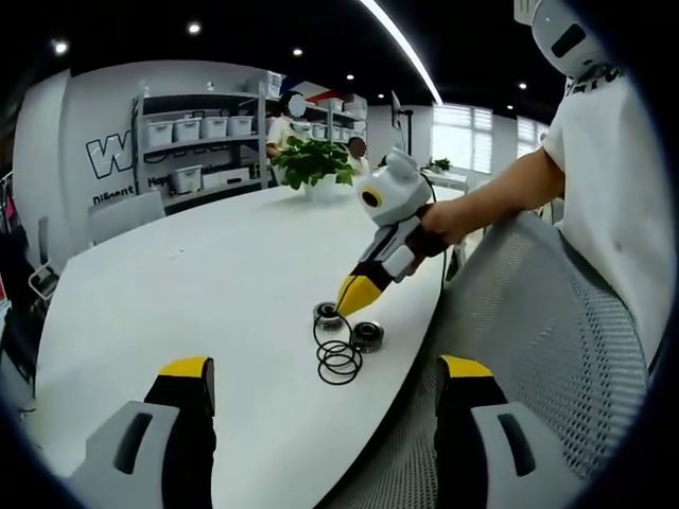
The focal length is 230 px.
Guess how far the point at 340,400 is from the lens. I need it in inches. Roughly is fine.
8in

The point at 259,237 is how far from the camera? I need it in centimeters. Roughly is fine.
59cm

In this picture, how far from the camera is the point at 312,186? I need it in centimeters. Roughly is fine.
93cm

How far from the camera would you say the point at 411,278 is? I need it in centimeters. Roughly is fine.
40cm

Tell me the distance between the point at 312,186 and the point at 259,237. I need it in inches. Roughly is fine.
17in

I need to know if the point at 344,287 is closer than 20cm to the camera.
no

